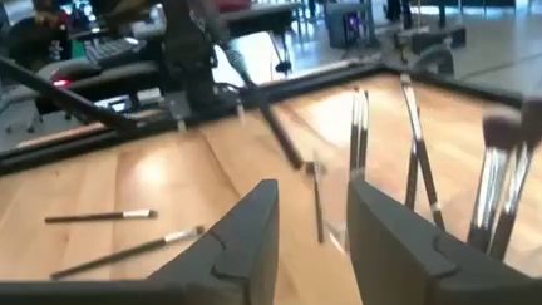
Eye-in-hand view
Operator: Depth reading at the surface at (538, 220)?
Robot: about 333 millimeters
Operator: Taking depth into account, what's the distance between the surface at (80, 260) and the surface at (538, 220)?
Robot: about 411 millimeters
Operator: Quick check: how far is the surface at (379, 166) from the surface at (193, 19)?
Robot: about 384 millimeters
